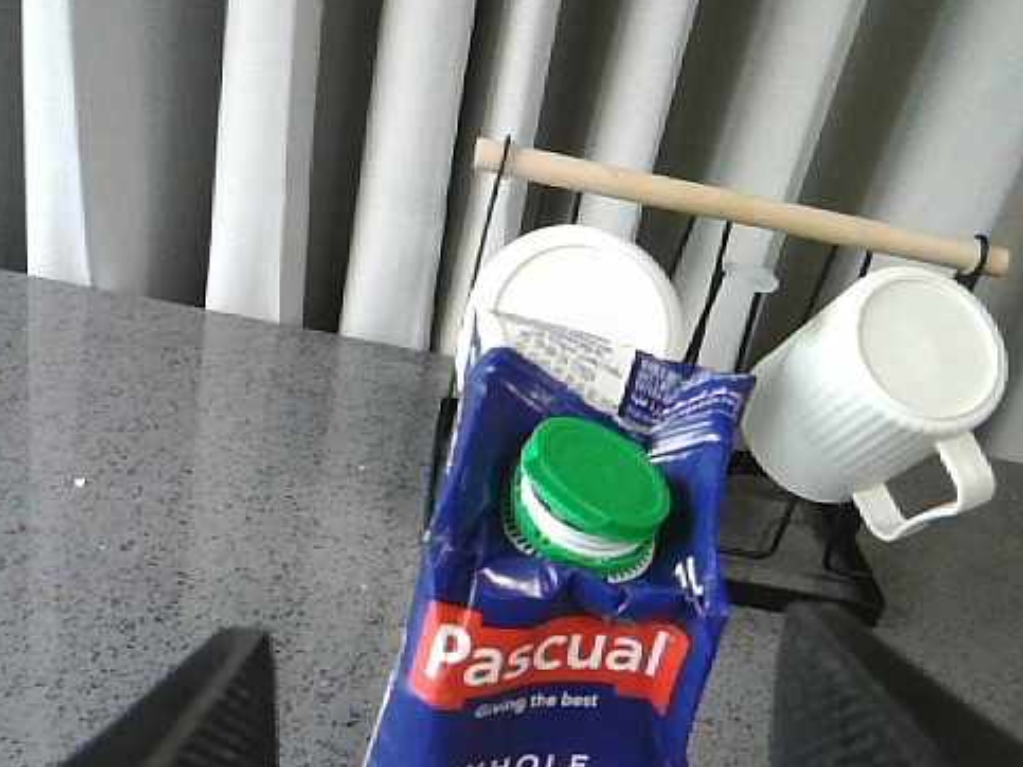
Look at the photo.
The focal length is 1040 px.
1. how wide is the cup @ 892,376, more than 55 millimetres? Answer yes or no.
Yes.
